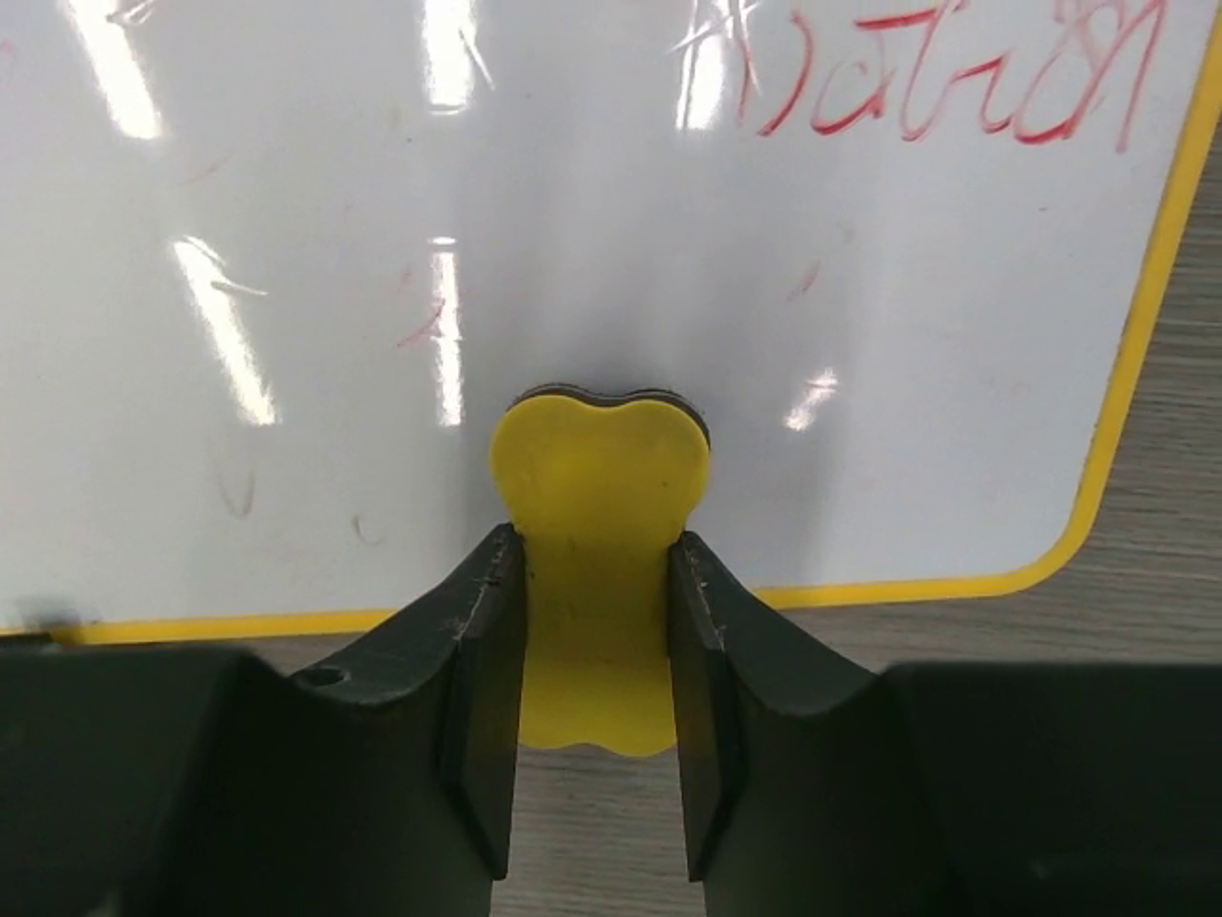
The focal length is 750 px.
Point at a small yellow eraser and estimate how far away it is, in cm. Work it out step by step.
Location: (596, 574)
Edge pixels: (583, 743), (604, 396)
Size in the image = √((604 − 583)² + (743 − 396)²) = 348 px
Physical size ≈ 6.5 cm
Distance = focal length × physical size ÷ size in the image = 750 × 6.5 ÷ 348 = 14.0 cm
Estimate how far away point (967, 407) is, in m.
0.170
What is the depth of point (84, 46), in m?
0.128
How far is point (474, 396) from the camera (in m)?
0.165
